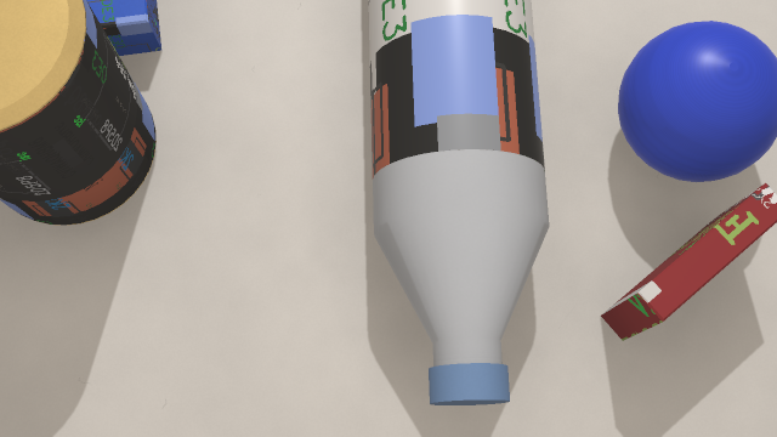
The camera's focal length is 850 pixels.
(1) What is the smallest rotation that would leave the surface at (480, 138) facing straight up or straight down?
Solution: 6 degrees
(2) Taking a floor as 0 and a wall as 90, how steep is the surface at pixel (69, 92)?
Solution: 90 degrees
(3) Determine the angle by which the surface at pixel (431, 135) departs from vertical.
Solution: 67 degrees
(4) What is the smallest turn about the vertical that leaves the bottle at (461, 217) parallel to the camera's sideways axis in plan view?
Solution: 89 degrees
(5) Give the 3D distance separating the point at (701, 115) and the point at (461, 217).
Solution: 4 in
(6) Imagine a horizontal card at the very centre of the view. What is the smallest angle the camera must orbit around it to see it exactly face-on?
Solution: 16 degrees
